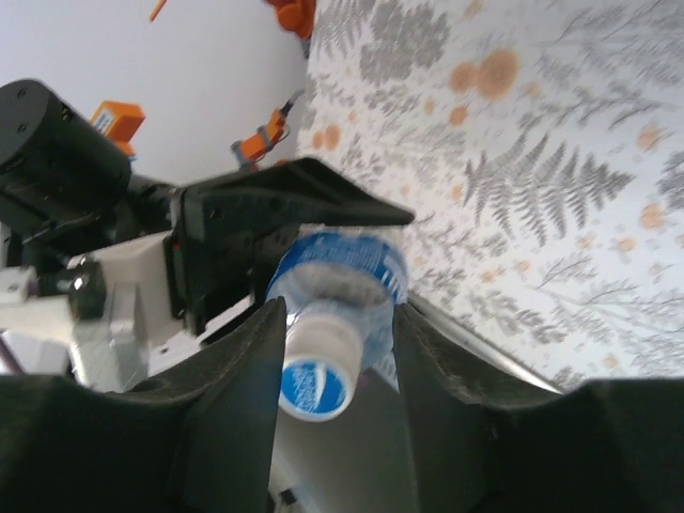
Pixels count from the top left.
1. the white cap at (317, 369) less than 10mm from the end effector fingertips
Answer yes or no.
no
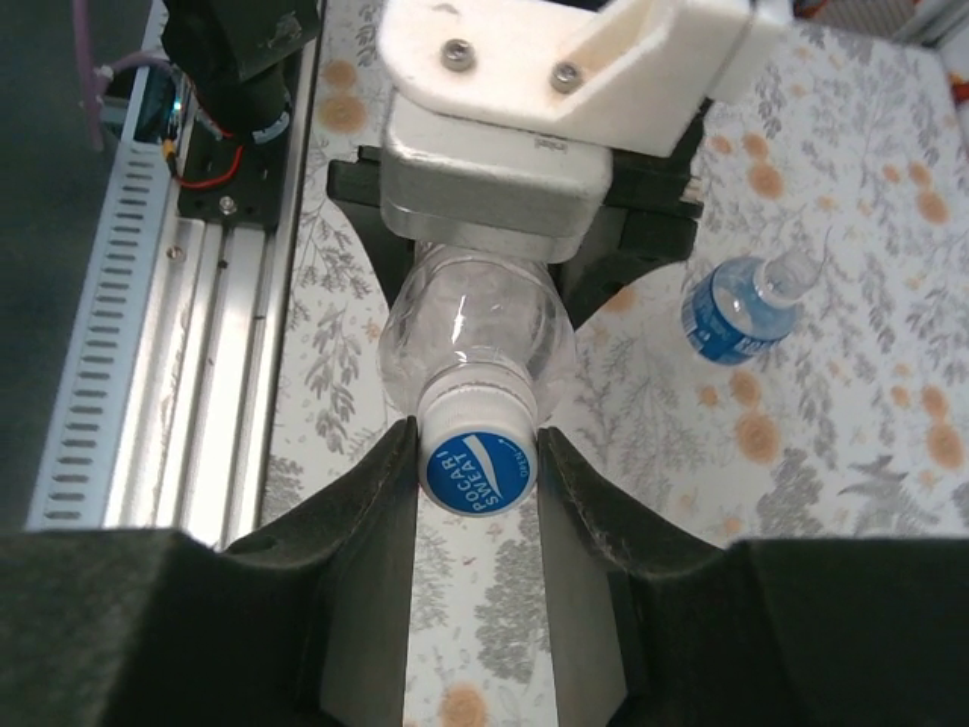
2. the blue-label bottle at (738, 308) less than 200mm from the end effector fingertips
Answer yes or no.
no
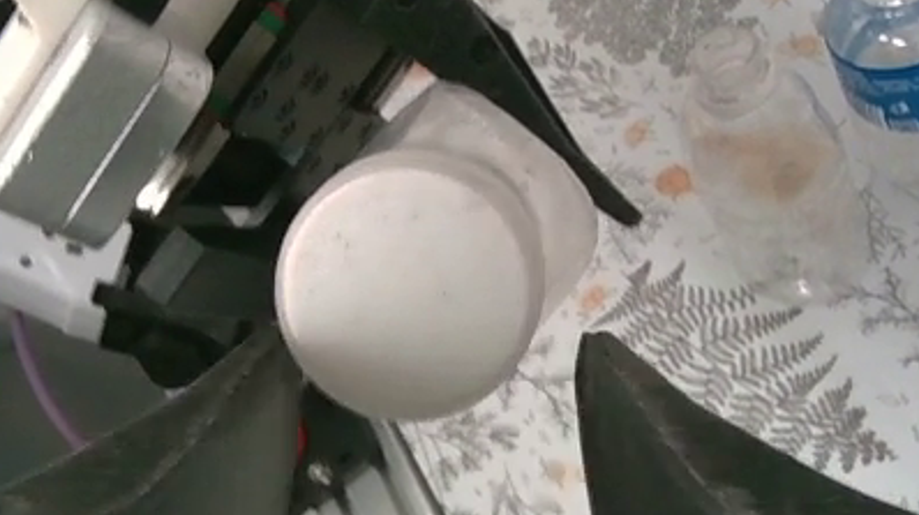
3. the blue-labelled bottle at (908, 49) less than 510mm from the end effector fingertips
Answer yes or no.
yes
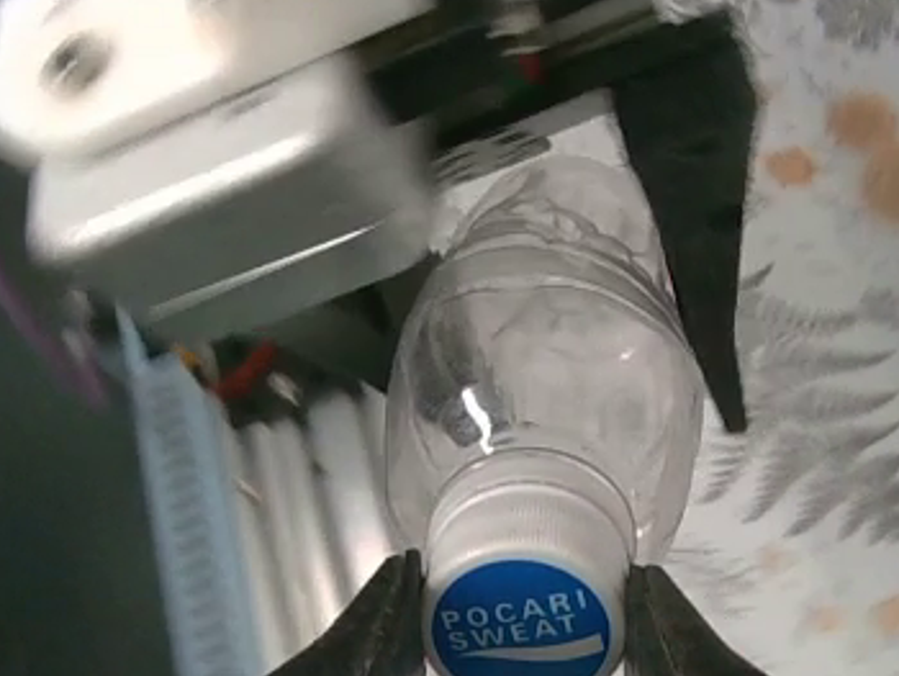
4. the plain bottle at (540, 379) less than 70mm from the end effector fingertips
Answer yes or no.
yes
